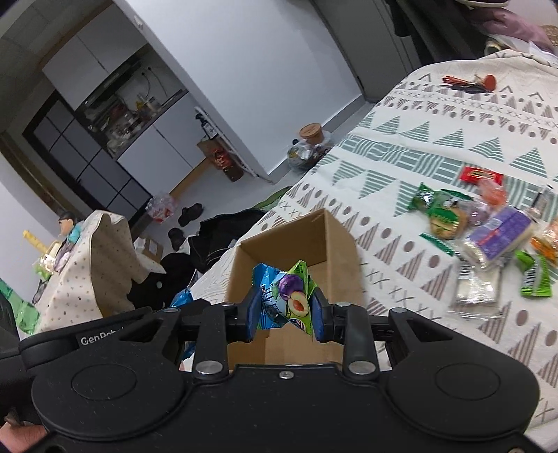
> How far from the camera would you say the spot at (x=369, y=48) is?
1.24 m
> The spot at (x=164, y=116): more than 5.2 m from the lens or not?
no
> Depth order question: does the spot at (x=181, y=118) come after the spot at (x=405, y=74) going away from the camera?
yes
